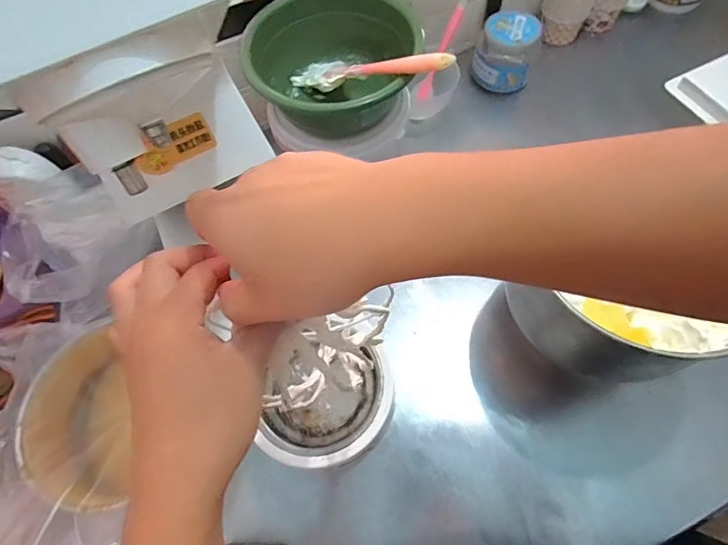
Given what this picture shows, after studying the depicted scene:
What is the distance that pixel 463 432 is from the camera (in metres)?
0.530

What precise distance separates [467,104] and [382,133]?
27.3 centimetres

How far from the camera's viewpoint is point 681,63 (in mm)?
835

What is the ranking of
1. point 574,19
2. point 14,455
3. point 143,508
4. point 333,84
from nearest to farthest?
point 143,508 < point 14,455 < point 333,84 < point 574,19

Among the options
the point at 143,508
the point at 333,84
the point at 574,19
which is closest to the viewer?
the point at 143,508

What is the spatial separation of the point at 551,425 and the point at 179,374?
472 millimetres

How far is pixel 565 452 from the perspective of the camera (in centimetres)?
51.0

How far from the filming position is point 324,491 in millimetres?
521

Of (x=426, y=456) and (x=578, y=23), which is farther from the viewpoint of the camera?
(x=578, y=23)

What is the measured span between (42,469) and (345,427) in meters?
0.332

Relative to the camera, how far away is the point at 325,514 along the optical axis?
51.4 cm

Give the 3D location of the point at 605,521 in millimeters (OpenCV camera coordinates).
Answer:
(271, 279, 485)

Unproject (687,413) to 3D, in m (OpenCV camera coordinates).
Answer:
(0.390, 0.171, 0.521)

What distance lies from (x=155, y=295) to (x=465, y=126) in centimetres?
76.5

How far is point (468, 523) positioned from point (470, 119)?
688 mm

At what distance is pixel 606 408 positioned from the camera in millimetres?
529

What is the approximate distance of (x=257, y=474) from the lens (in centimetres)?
52.0

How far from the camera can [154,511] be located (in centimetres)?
18.4

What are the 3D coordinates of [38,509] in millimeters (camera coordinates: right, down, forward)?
(-331, 242, 444)

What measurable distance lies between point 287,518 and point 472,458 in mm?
230

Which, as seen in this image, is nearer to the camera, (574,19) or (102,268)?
(102,268)

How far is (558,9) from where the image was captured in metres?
0.768

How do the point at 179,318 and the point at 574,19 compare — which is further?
the point at 574,19
